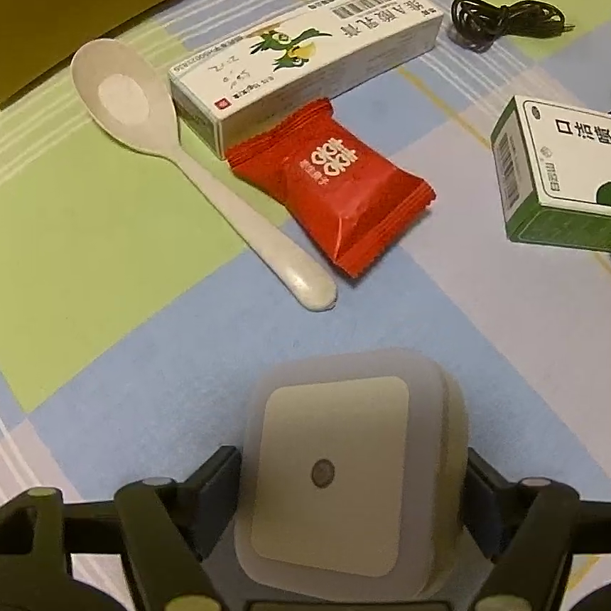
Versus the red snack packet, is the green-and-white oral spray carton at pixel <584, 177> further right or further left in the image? right
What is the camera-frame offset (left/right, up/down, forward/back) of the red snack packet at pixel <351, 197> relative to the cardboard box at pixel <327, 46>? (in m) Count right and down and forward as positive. 0.010, 0.071, -0.018
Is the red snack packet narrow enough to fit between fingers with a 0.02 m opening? no
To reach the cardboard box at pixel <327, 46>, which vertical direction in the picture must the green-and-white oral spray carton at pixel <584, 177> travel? up
